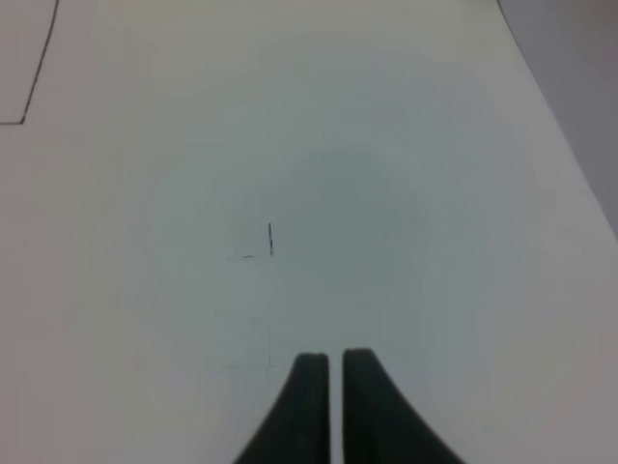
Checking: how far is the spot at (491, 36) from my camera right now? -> 666 mm.
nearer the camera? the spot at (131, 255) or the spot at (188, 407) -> The spot at (188, 407).
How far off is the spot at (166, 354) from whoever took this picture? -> 387 mm.
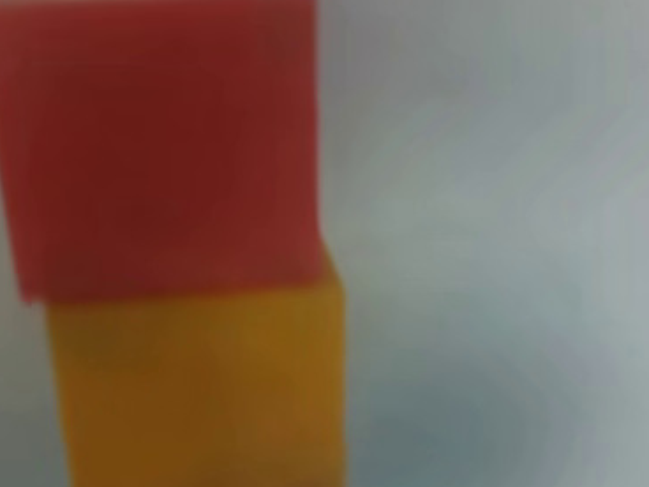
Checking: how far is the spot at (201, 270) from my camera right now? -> 137 mm.
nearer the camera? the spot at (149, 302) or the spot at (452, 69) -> The spot at (149, 302).
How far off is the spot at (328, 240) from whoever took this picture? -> 183 mm.
